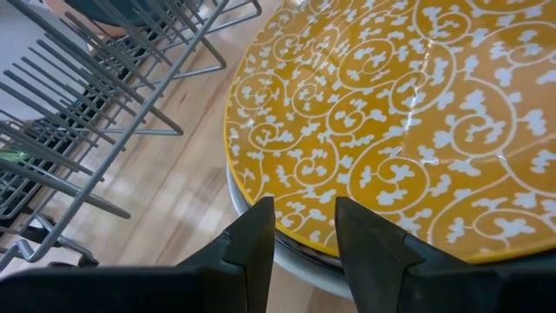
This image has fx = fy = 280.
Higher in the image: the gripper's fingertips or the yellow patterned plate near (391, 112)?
the yellow patterned plate near (391, 112)

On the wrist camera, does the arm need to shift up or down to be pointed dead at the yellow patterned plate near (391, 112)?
up

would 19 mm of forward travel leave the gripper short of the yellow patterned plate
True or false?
true

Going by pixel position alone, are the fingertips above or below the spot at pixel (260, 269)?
above

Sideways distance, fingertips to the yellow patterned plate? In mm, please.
right: 42

